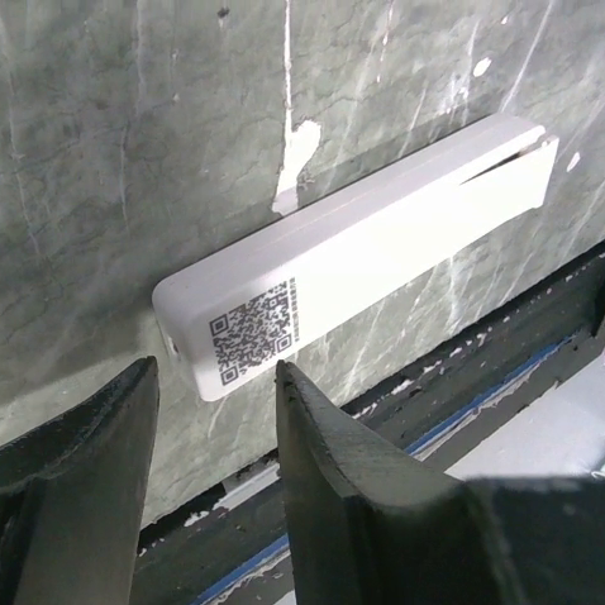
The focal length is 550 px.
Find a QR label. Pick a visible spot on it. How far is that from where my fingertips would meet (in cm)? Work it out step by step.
Where the fingertips would meet: pixel (215, 371), depth ~ 14.9 cm
QR label: pixel (256, 332), depth ~ 15.3 cm
Forward = object depth - fingertip depth = 15.3 - 14.9 = 0.4 cm
Right of the fingertips ~ 1.1 cm
Down from the fingertips ~ -1.0 cm
Total distance = sqrt(forward**2 + right**2 + down**2) = sqrt(0.4**2 + 1.1**2 + (-1.0)**2) = 1.5 cm
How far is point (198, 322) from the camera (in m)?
0.139
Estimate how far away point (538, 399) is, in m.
0.400
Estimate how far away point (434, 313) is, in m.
0.254
